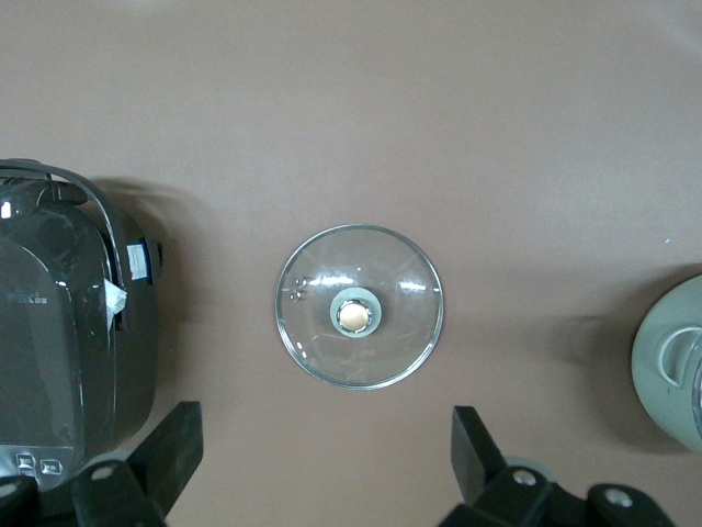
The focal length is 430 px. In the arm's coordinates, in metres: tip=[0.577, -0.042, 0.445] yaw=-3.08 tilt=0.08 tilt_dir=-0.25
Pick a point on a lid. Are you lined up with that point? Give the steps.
Lid: at (359, 302)
Going straight down, the gripper lands at: (370, 294)
Error right in the picture ≈ -0.015 m
Error up in the picture ≈ -0.008 m
Picture right, in the arm's axes = (cos(yaw), sin(yaw)) = (cos(-3.08), sin(-3.08)) = (-0.998, -0.062)
Picture up, in the arm's axes = (-sin(yaw), cos(yaw)) = (0.062, -0.998)
Move = error right × picture right + error up × picture up = -0.015 × (-0.998, -0.062) + (-0.008) × (0.062, -0.998) = (0.014, 0.009) m
New position = tip + move = (0.577, -0.042) + (0.014, 0.009) = (0.591, -0.033) m
Distance to move = √(0.014² + 0.009²) = 0.017 m
Lined up (within 0.02 m)? 0.017 < 0.02, so yes
